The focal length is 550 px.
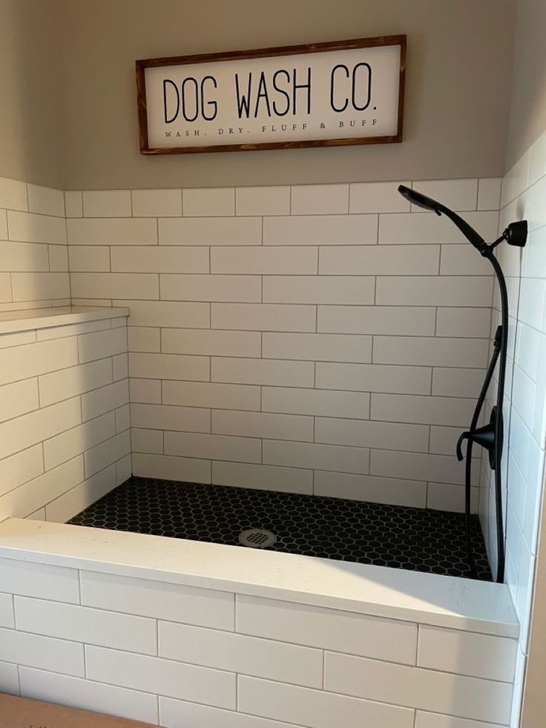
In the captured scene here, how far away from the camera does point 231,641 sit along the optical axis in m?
1.11

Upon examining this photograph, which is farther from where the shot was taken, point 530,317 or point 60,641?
point 60,641

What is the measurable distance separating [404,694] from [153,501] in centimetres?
98

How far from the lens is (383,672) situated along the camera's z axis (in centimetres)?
104

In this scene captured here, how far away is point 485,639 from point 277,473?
3.09ft

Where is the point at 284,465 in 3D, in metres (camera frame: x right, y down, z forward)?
(0.04, 0.34, 1.83)

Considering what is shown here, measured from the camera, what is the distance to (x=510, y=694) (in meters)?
0.99

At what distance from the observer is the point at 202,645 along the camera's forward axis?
1.13 metres

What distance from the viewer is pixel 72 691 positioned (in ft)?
4.06

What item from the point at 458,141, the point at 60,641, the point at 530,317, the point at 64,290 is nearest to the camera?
the point at 530,317

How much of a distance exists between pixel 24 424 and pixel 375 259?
1.10 m

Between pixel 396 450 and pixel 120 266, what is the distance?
1100 millimetres

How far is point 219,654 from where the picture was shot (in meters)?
1.12

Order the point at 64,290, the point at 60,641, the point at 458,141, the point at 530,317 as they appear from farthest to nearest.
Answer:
the point at 64,290
the point at 458,141
the point at 60,641
the point at 530,317

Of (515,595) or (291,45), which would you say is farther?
(291,45)

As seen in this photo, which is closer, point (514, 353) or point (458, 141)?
point (514, 353)

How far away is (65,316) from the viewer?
61.8 inches

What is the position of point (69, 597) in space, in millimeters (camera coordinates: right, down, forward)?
(-443, 508, 1195)

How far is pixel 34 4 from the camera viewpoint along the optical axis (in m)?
1.70

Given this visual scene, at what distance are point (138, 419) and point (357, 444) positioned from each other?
0.77 m

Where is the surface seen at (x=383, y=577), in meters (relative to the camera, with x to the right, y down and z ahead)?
(0.22, 0.43, 1.10)

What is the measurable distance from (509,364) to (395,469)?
64cm

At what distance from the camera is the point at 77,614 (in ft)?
3.92
